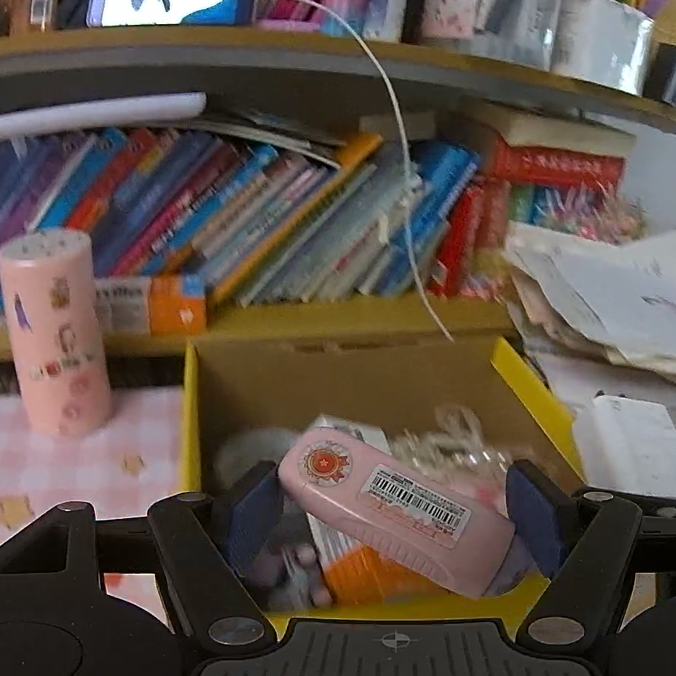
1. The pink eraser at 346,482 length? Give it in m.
Best guess, 0.063 meters.
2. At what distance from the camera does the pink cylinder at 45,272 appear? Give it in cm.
Roughly 33.8 centimeters.
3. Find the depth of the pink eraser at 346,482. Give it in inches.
The pink eraser at 346,482 sits about 5.4 inches away.
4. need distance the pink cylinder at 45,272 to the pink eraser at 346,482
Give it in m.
About 0.328 meters.
